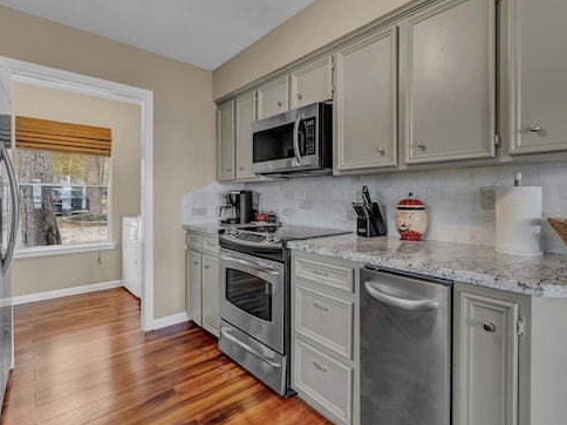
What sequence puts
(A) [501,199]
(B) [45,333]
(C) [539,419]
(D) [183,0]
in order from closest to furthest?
(C) [539,419] < (A) [501,199] < (D) [183,0] < (B) [45,333]

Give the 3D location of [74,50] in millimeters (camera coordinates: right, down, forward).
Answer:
(-1620, -1273, 2656)

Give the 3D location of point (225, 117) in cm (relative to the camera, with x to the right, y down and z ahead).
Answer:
(-56, -96, 326)

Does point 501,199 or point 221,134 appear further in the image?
point 221,134

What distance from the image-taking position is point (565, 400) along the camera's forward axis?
0.97 m

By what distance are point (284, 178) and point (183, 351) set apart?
1604 mm

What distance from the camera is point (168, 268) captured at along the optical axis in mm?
3202

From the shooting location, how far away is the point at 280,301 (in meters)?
1.94

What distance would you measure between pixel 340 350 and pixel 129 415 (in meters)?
1.24

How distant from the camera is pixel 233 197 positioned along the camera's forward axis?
10.7 feet

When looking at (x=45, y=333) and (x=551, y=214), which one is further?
(x=45, y=333)

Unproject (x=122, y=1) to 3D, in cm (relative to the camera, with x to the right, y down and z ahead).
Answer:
(-108, -144, 226)

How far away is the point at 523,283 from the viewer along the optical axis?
0.93 m

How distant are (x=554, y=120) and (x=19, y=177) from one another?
16.1 ft

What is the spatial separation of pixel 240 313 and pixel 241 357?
30 centimetres

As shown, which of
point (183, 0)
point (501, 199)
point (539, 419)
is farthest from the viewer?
point (183, 0)

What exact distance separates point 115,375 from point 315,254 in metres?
1.67

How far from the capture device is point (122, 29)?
104 inches

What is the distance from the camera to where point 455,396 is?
1.15m

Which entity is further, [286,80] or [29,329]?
[29,329]

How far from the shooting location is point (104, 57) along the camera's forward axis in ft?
9.18

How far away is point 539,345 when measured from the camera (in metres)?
0.95

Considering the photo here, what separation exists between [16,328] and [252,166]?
261 centimetres
